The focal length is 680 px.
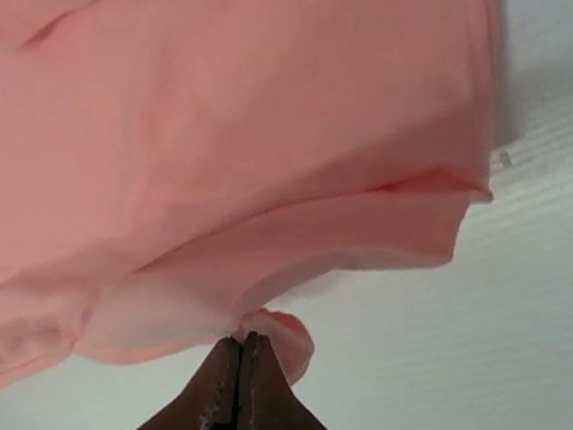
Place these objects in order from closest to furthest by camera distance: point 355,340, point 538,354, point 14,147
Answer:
1. point 538,354
2. point 355,340
3. point 14,147

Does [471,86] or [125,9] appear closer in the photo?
[471,86]

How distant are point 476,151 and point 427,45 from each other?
4.3 cm

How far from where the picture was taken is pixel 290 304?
0.330 metres

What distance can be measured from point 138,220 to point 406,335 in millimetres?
145

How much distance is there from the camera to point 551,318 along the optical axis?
0.895 feet

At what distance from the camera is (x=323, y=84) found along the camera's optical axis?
0.866ft

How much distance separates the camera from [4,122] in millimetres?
360

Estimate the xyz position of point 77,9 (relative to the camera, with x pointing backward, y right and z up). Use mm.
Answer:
(-296, -91, 89)

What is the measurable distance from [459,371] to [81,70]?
22.2 centimetres

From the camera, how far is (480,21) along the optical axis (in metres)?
0.229

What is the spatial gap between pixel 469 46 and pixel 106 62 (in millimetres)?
160

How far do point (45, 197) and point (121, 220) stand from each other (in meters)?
0.055

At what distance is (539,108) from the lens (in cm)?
23.7

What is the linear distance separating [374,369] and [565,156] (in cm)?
14.1

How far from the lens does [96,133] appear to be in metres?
0.331

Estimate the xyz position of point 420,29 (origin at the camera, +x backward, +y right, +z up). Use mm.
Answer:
(-238, 46, 63)

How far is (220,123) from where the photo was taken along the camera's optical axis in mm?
293

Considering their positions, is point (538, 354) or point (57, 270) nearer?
point (538, 354)

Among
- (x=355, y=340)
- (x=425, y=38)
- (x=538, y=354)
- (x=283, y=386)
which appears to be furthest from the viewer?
(x=355, y=340)

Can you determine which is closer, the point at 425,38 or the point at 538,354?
the point at 425,38

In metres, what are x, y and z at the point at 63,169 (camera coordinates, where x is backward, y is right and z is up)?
(-0.354, -0.117, 0.024)

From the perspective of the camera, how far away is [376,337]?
12.47 inches
